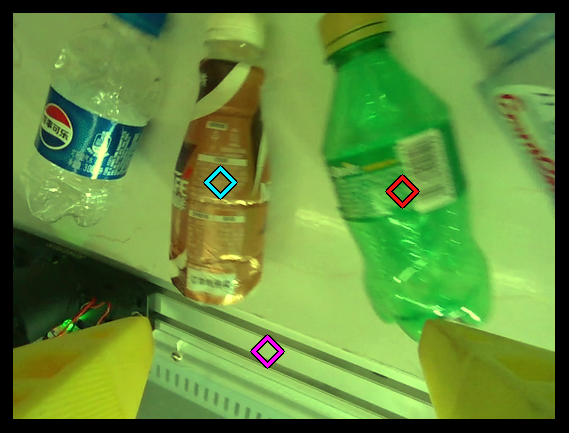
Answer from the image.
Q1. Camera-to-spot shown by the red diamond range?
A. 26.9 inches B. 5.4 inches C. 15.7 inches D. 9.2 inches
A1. B

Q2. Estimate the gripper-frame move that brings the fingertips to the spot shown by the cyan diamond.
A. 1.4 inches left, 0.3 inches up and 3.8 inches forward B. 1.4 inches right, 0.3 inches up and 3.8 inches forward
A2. A

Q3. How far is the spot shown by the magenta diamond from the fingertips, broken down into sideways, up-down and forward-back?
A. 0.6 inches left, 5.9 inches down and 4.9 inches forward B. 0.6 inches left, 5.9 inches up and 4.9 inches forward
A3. A

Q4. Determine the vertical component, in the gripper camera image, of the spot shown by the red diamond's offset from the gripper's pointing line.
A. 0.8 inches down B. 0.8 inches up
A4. B

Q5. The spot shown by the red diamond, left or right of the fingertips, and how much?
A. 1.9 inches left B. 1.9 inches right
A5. B

